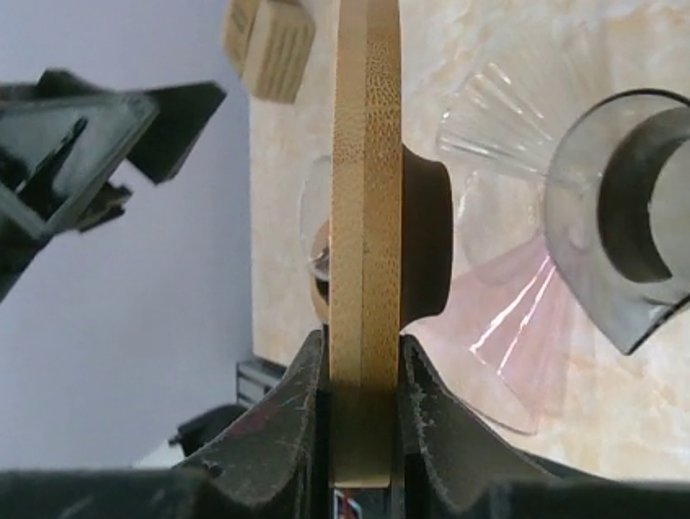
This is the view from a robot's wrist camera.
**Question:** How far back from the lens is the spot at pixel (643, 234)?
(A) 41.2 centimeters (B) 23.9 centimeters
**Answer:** B

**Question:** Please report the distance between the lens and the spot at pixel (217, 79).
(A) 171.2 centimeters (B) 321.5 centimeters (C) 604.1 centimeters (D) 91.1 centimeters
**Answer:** D

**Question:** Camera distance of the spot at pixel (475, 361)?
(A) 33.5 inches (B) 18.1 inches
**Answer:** B

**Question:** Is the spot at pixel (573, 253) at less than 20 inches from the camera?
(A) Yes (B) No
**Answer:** A

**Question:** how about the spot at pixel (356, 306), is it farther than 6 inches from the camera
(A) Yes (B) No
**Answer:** B

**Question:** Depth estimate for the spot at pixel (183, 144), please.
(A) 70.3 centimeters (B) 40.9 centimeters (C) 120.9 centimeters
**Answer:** B

